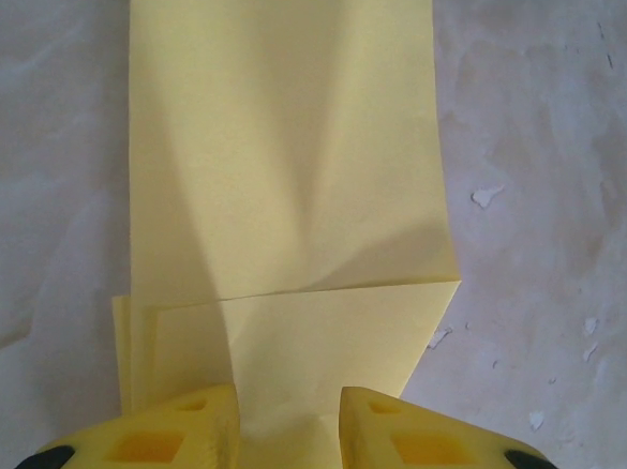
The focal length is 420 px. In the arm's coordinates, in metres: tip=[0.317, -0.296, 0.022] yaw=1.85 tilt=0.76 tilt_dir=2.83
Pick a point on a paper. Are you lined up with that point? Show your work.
Paper: at (292, 185)
Spot straight below the gripper: (277, 402)
Gap right in the picture ≈ 0.003 m
Gap up in the picture ≈ 0.052 m
Picture right, in the arm's axes = (cos(yaw), sin(yaw)) = (cos(1.85), sin(1.85)) = (-0.276, 0.961)
Picture up, in the arm's axes = (-sin(yaw), cos(yaw)) = (-0.961, -0.276)
Move = gap right × picture right + gap up × picture up = 0.003 × (-0.276, 0.961) + 0.052 × (-0.961, -0.276) = (-0.051, -0.011) m
Target = tip + move = (0.317, -0.296) + (-0.051, -0.011) = (0.266, -0.307) m
Length of the move = √((-0.051)² + (-0.011)²) = 0.052 m
Lined up (within 0.02 m)? 0.052 ≥ 0.02, so no
